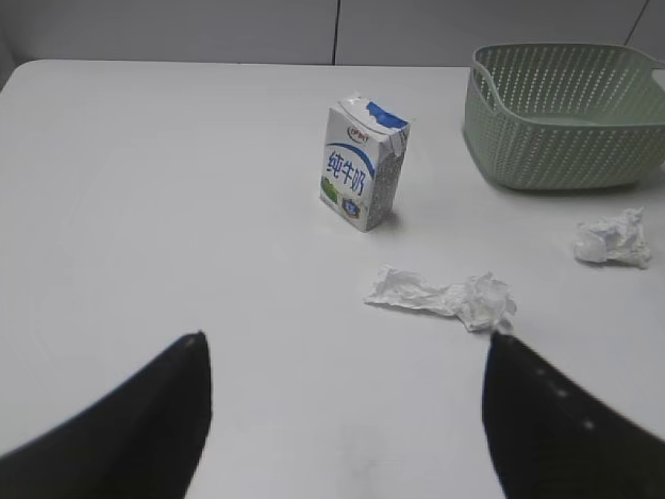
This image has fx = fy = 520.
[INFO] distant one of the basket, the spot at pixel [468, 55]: The spot at pixel [468, 55].
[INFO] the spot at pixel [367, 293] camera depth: 0.411 meters.
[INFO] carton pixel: [362, 163]
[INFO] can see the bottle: No.
